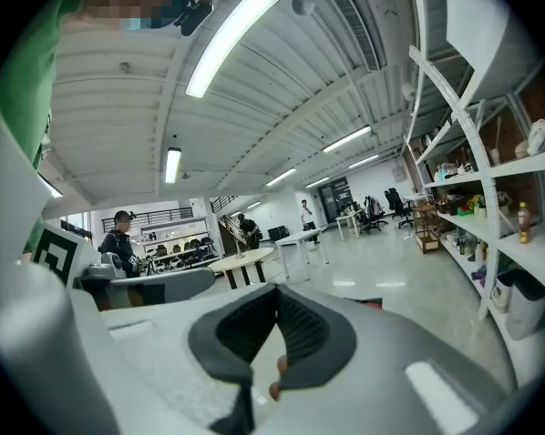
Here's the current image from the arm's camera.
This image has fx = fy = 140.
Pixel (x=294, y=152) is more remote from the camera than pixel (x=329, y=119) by 4.0 ft.
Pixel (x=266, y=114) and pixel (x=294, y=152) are 5.8 ft apart.
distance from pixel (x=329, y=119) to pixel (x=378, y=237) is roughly 10.6 ft
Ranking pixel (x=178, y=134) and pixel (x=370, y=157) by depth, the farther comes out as pixel (x=370, y=157).
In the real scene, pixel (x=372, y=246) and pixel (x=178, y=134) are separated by 14.6 ft, point to point.
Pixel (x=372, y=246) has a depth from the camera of 8.8 ft.
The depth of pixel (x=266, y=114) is 6.6 ft.
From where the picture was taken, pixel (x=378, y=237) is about 10.3 ft away.
